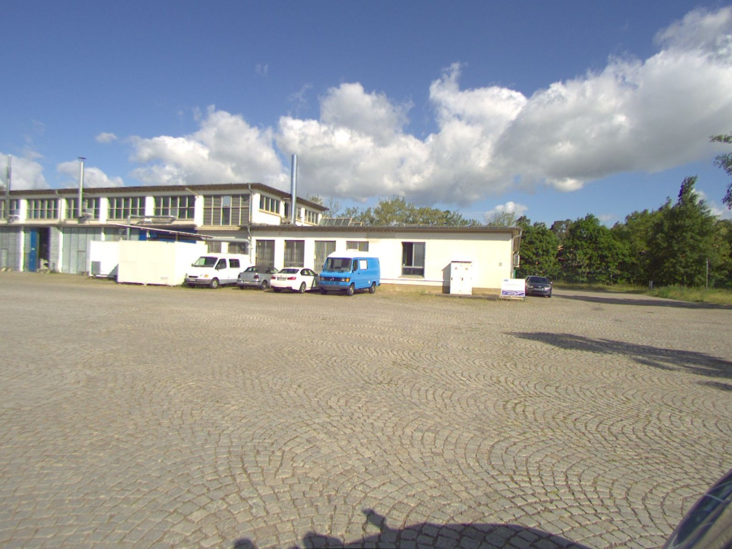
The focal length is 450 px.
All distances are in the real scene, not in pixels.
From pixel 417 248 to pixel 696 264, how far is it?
41.9m

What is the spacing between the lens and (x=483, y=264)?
28.5m

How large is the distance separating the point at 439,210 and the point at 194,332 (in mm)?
71499

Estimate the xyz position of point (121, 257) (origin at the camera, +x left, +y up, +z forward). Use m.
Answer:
(15.52, 1.01, 28.41)

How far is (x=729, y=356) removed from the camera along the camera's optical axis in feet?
35.1

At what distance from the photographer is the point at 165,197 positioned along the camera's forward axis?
38.7 m

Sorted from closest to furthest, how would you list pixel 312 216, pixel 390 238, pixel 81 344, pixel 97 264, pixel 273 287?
pixel 81 344, pixel 273 287, pixel 390 238, pixel 97 264, pixel 312 216

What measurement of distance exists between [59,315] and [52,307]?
2.35 meters

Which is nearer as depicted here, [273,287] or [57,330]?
[57,330]

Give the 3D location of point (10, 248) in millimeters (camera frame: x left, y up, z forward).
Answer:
(33907, 2408, 42345)

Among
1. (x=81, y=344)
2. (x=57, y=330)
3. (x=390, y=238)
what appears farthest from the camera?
(x=390, y=238)

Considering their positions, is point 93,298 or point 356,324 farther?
point 93,298

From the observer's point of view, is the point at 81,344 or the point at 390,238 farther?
the point at 390,238

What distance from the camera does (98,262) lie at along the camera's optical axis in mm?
32685

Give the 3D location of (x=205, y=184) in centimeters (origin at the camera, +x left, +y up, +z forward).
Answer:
(1237, 666, 3462)

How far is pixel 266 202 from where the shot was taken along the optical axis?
35.8 metres

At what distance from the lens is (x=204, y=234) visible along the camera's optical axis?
35486 mm

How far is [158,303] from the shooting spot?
51.4 ft

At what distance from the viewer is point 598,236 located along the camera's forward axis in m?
72.7

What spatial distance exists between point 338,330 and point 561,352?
16.0 ft

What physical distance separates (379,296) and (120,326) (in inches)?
611

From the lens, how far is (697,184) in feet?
180

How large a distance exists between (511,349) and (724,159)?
46.8 metres
